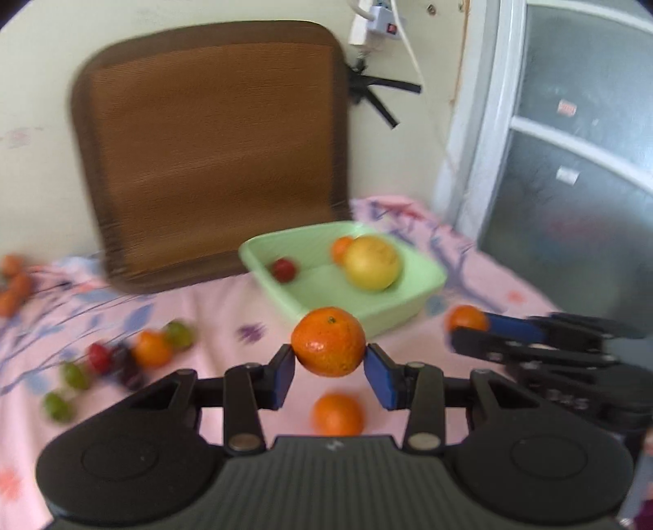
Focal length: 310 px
1. Suppose the brown cushion at column 212, row 155 and a cup placed at the exact middle of the image trade positions. Which way does the cup travel, left or right?
left
2. In a nearest-first ordering of the mandarin at column 329, row 341 and the yellow fruit at column 372, row 263 by distance from the camera, would placing the yellow fruit at column 372, row 263 second be correct or wrong?
correct
3. Should the photographer's focus distance for the mandarin at column 329, row 341 be set nearer or farther compared with that for the red cherry tomato at column 284, row 269?
nearer
